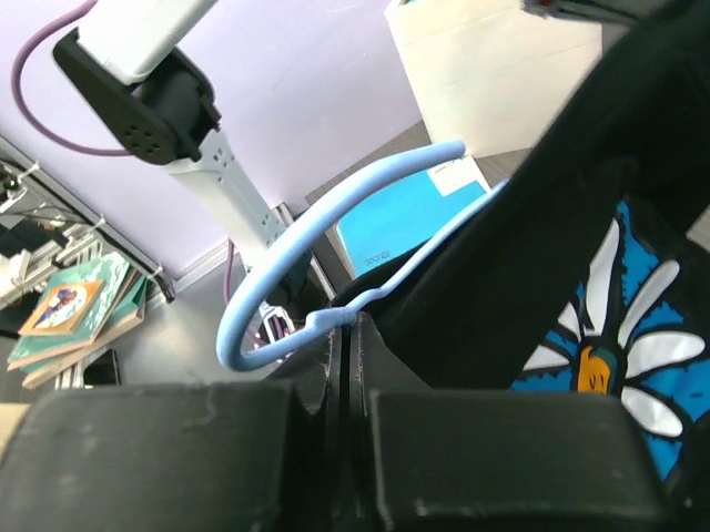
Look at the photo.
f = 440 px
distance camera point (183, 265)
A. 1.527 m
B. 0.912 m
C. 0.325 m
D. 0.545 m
B
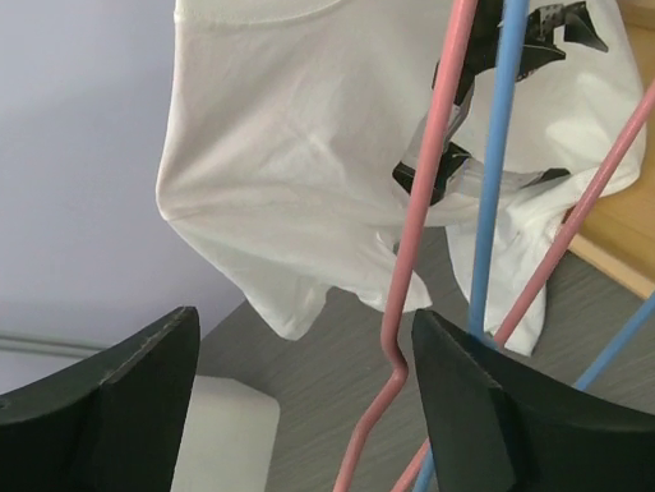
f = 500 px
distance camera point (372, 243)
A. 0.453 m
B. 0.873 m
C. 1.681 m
A
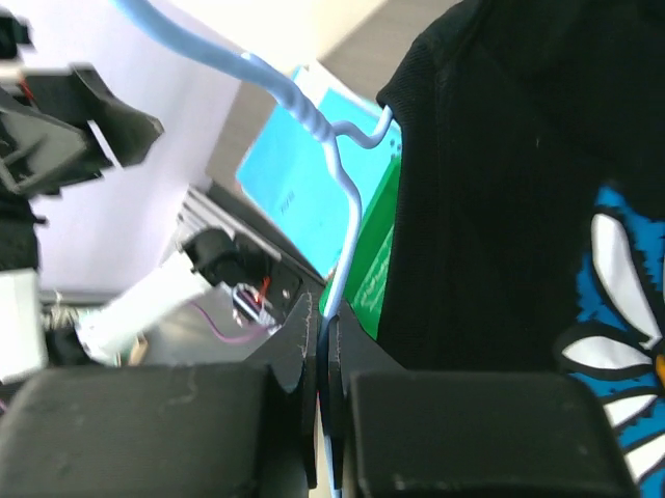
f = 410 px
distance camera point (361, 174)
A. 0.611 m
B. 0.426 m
A
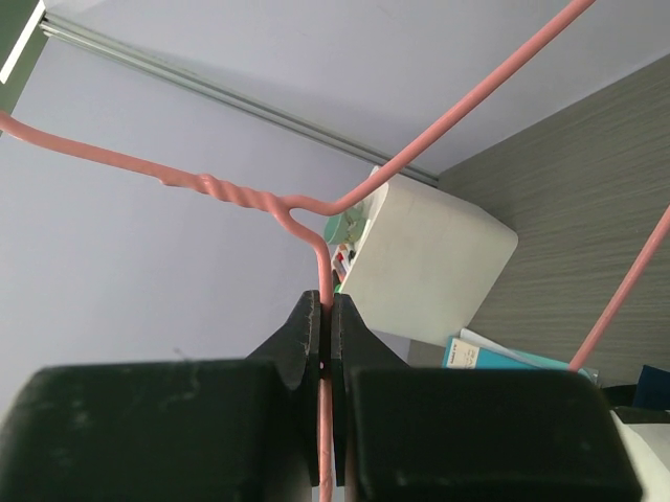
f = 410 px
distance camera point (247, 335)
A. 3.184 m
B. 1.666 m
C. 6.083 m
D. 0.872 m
D
